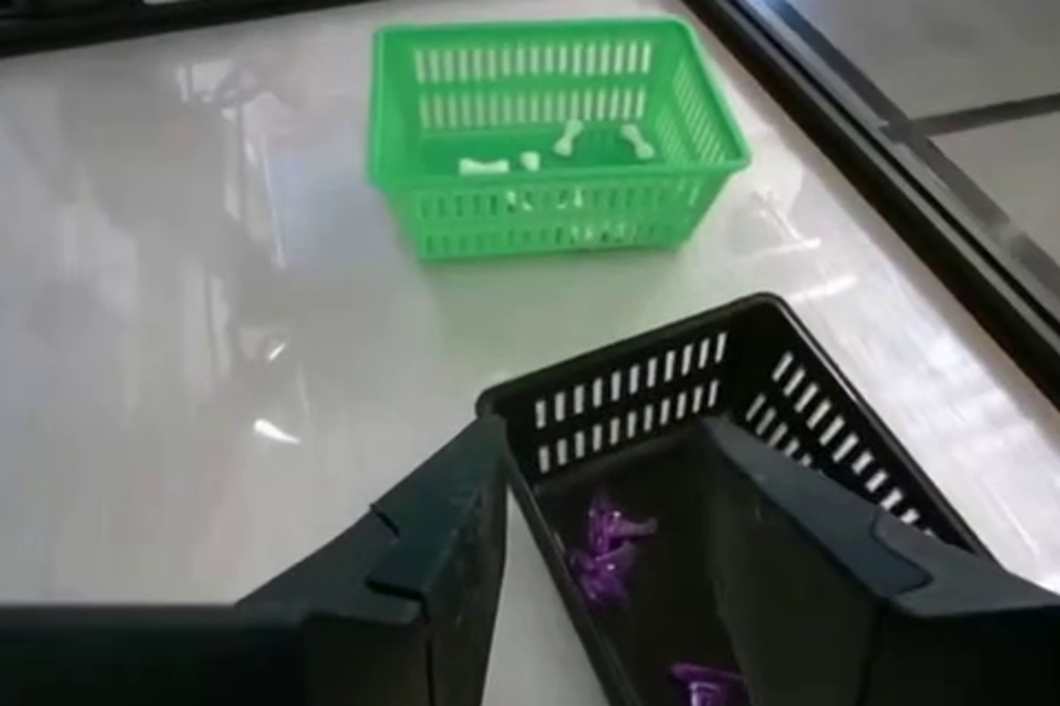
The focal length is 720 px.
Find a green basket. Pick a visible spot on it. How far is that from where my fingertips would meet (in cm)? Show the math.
Where the fingertips would meet: at (620, 456), depth ~ 10.9 cm
Green basket: at (554, 131), depth ~ 37.2 cm
Ahead = object depth - fingertip depth = 37.2 - 10.9 = 26.3 cm
Right of the fingertips ~ -0.8 cm
Down from the fingertips ~ -12.3 cm
Distance = sqrt(ahead**2 + right**2 + down**2) = sqrt(26.3**2 + (-0.8)**2 + (-12.3)**2) = 29.0 cm
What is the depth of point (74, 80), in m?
0.396
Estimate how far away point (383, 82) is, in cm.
31.4
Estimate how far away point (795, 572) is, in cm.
7.5
